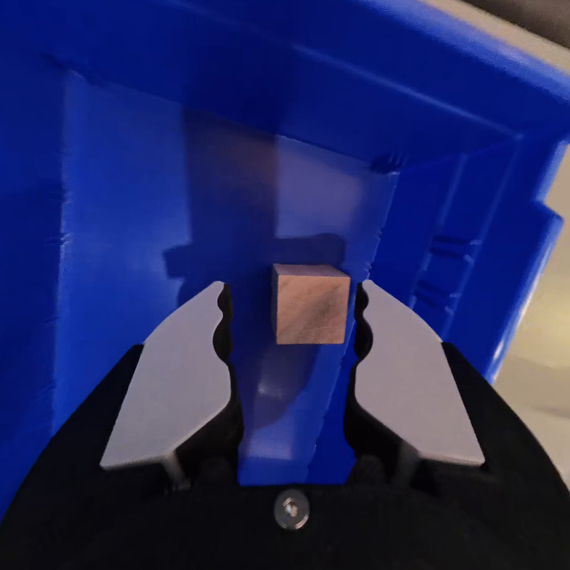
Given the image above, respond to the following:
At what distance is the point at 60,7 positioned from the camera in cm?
10.8

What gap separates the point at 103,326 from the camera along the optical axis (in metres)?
0.187

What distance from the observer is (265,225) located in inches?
7.27

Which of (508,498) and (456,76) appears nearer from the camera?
(508,498)

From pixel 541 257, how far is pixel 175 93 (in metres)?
0.174

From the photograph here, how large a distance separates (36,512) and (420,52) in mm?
140

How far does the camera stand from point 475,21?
0.175m

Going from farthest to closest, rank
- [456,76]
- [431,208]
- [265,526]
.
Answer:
[431,208]
[456,76]
[265,526]

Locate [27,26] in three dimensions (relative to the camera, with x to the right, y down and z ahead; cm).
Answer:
(-9.9, -9.9, 12.5)

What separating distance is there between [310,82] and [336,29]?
0.096ft

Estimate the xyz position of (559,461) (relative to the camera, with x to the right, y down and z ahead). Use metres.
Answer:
(0.261, 0.169, 0.266)

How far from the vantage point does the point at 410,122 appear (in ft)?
0.415

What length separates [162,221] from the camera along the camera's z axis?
0.583 feet

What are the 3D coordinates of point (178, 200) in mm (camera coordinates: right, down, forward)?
(-61, -47, 176)

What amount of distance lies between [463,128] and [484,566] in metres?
0.136

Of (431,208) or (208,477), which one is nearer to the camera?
(208,477)

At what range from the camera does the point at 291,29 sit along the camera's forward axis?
93mm

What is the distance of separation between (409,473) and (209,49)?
0.144 metres

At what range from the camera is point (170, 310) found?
0.190 meters

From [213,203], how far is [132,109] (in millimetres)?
59

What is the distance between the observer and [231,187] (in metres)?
0.177

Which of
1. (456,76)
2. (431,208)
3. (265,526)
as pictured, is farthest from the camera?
(431,208)
